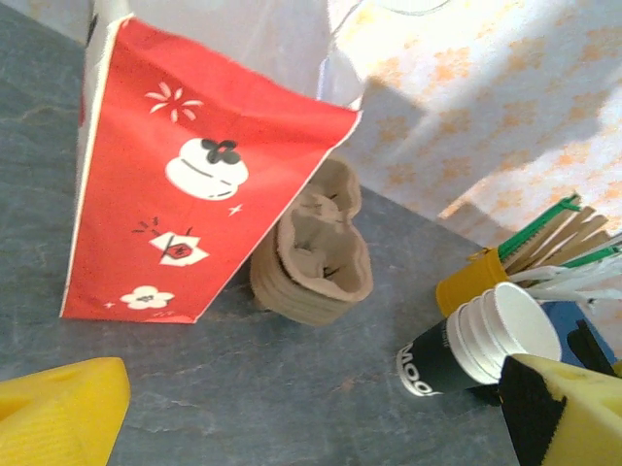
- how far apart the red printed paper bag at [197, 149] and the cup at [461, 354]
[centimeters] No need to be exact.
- 33 cm
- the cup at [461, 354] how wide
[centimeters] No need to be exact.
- 8 cm
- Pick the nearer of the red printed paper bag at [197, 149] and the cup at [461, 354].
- The red printed paper bag
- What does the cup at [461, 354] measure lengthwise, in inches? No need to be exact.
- 7 in
